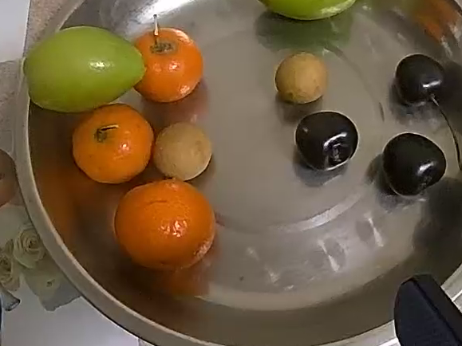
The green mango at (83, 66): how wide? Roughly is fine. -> 5 cm
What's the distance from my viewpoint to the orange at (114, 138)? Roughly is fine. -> 21 cm
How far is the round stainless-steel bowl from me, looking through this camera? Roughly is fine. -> 21 cm
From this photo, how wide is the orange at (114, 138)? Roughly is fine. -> 4 cm
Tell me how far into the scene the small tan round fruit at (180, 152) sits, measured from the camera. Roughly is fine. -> 21 cm
